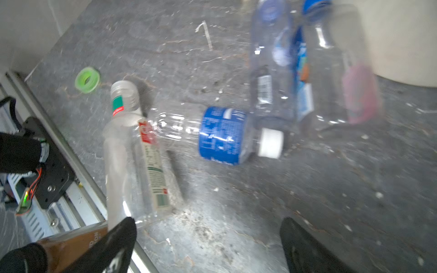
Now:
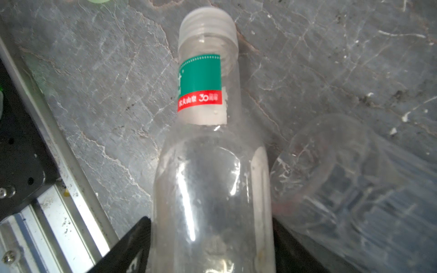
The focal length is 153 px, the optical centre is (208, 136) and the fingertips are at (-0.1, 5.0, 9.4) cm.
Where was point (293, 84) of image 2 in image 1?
[173, 95]
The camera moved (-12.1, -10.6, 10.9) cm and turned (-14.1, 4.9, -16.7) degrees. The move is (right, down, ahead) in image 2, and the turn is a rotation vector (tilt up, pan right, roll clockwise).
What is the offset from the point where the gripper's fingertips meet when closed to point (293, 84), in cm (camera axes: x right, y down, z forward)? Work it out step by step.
Same point in image 1: (173, 95)
Lens distortion: small
Without the rotation = (173, 95) rotated by (14.1, -4.9, 16.7) degrees = (175, 38)
Disparity in x = 175 - 293 = -118 px
Pixels from centre = 175 - 208 = -33 px
Depth = (focal length × move right - pixels from centre × move ahead) / disparity = (153 × (-12.1) - (-33) × 10.9) / (-118) = (-1851.3 - (-359.7)) / (-118) = -1491.6 / (-118) = 12.6 cm
Right of the camera ≈ 7.0 cm
Down from the camera ≈ -4.0 cm
From the fingertips = (right, down, depth) - fingertips = (7.0, -4.0, 12.6) - (-0.1, 5.0, 9.4) = (7.1, -9.0, 3.2) cm
Between the fingers? no
